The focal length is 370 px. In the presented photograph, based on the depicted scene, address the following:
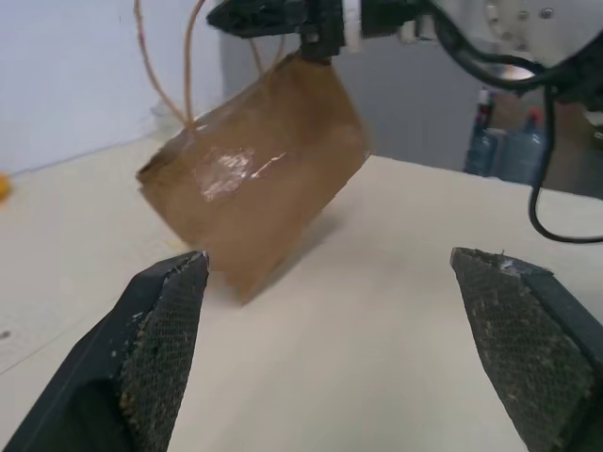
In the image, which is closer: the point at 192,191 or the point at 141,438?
the point at 141,438

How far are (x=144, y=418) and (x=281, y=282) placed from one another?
0.931ft

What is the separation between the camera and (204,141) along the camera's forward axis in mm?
294

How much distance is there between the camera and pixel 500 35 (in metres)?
0.218

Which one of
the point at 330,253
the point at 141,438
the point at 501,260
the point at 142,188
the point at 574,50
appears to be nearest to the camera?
the point at 141,438

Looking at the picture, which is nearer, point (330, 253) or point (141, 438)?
point (141, 438)

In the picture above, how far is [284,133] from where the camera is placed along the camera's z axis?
0.317 m

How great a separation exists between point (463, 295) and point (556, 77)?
182 mm

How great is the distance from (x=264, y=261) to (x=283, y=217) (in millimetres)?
42

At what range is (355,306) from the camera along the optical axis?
316mm

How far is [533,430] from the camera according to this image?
2.71 inches

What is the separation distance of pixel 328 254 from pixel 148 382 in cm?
32.0

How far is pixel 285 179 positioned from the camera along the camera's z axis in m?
0.322

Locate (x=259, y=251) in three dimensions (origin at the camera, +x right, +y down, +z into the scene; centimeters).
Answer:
(-3.5, 2.0, 32.2)

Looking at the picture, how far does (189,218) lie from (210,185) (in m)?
0.031

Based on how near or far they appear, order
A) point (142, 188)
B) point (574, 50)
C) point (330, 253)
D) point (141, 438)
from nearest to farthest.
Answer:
point (141, 438) < point (574, 50) < point (142, 188) < point (330, 253)

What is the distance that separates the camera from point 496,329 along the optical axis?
8.1 cm

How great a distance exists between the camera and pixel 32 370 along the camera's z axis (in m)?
0.266

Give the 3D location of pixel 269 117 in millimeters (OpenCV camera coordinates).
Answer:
(-25, -93, 311)

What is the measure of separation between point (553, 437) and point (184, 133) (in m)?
0.293

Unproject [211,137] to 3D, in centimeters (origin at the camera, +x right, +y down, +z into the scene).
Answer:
(-7.1, -7.3, 29.6)

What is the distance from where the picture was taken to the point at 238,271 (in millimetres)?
317

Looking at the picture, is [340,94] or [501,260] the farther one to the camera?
[340,94]
